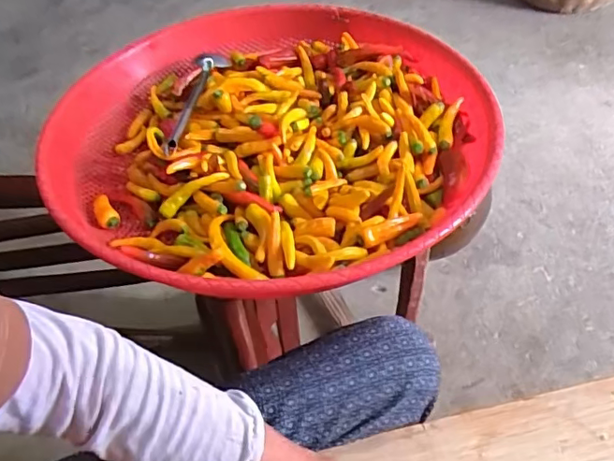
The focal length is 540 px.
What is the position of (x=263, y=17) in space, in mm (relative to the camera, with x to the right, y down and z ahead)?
(-58, -282, 701)

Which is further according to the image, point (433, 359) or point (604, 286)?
point (604, 286)

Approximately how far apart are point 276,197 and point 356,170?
0.091 meters

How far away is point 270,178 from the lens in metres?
0.516

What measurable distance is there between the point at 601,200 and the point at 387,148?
709 mm

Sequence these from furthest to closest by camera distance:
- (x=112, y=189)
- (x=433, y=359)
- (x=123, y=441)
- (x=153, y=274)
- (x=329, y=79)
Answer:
(x=329, y=79) → (x=112, y=189) → (x=433, y=359) → (x=153, y=274) → (x=123, y=441)

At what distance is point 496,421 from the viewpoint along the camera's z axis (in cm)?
47.2

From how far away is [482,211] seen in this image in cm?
86.5

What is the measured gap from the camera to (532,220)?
1024mm

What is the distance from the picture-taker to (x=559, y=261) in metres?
0.970

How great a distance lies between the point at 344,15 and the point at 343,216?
33.7 centimetres

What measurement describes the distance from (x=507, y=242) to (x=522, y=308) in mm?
143

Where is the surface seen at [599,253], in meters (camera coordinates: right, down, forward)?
(0.524, 0.041, 0.972)

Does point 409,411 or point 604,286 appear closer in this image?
point 409,411

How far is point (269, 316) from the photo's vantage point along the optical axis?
60.5cm

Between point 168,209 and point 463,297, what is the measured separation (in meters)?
0.592

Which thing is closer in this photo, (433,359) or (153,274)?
(153,274)

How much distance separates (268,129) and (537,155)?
78.3 cm

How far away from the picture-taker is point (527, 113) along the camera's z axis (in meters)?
1.207

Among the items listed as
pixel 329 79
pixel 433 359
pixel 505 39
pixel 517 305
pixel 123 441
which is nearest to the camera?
pixel 123 441

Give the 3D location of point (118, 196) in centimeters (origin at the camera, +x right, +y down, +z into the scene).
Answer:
(-19.7, -3.5, 56.0)

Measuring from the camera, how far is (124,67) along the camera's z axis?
67.4 centimetres

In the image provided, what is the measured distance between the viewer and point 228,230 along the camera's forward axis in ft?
1.625
